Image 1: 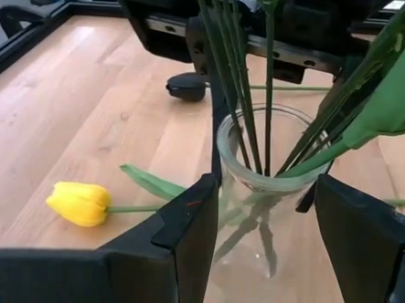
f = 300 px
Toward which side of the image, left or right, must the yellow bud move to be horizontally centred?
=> Right.
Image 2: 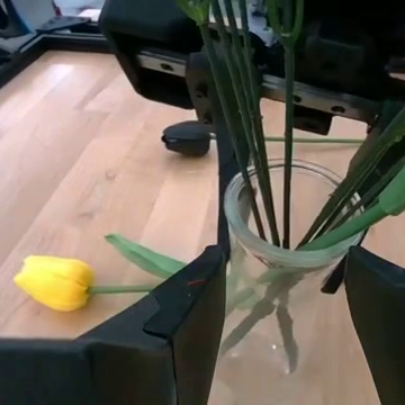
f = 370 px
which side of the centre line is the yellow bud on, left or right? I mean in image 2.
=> Left.
